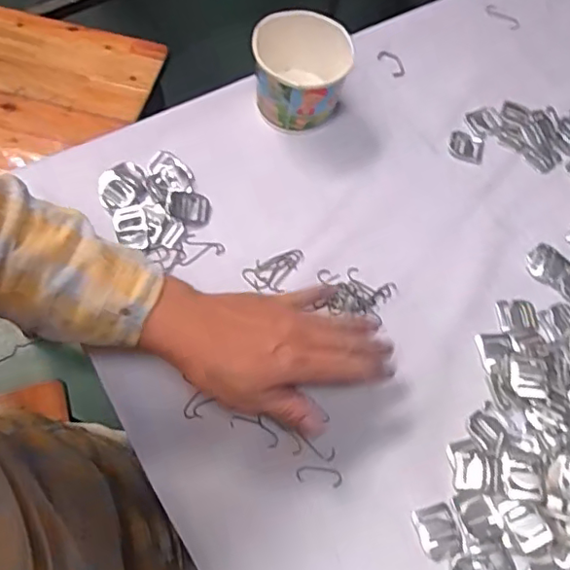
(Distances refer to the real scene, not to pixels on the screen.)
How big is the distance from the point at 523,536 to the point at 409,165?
1.105 feet

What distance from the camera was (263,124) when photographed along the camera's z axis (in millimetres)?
557

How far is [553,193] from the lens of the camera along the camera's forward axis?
1.859 ft

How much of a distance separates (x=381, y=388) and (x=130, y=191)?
28.0cm

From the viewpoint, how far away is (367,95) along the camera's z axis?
594mm

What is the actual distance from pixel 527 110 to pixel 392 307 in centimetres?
28.0

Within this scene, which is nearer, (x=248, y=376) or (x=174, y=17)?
(x=248, y=376)

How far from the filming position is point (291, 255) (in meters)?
0.506

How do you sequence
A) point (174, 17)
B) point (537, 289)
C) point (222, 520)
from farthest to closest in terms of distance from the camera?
point (174, 17), point (537, 289), point (222, 520)

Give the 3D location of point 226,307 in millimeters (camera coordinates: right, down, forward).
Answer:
(-40, 15, 385)

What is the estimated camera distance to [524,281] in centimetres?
52.1

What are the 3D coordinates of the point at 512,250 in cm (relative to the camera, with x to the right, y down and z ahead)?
(21.3, -3.2, 53.6)

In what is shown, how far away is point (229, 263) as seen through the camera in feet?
1.641

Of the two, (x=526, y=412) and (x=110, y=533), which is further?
(x=526, y=412)

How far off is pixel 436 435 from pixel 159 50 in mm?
653

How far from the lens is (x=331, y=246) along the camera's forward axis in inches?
20.15

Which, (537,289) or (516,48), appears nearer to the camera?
(537,289)

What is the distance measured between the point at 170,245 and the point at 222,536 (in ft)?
0.790

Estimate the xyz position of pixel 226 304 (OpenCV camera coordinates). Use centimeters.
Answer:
(-4.0, 1.4, 38.8)

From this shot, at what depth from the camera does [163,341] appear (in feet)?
1.163

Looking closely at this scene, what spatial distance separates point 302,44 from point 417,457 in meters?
0.369

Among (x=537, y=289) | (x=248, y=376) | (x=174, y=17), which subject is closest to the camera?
(x=248, y=376)

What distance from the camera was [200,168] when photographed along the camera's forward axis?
54.3 centimetres
